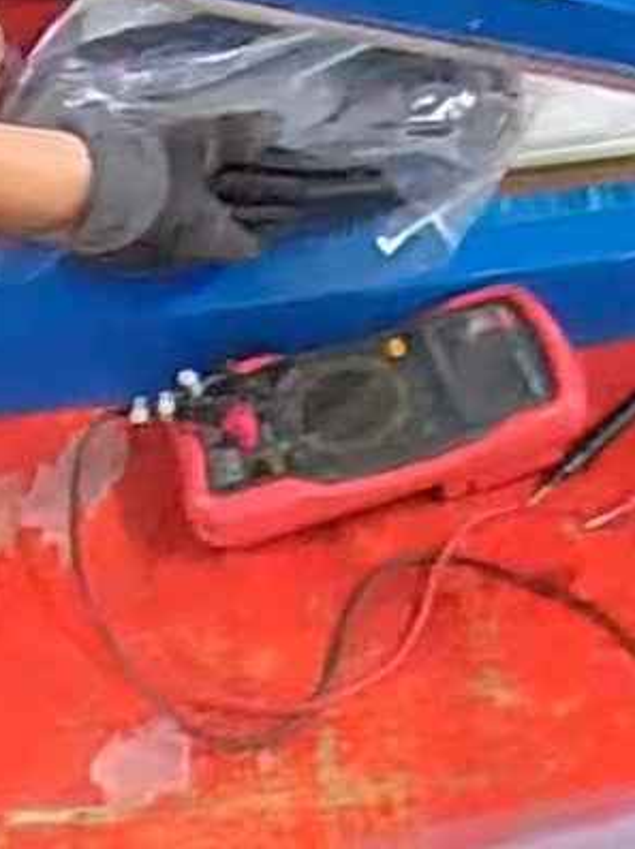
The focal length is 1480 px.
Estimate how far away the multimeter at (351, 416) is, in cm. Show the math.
Edges: (177, 471), (579, 361)
Physical size ≈ 20.7 cm
Apparent size = sqrt((579 - 177)^2 + (471 - 361)^2) = 417 px
Depth = focal length * physical size / apparent size = 1480 * 20.7 / 417 = 73.5 cm
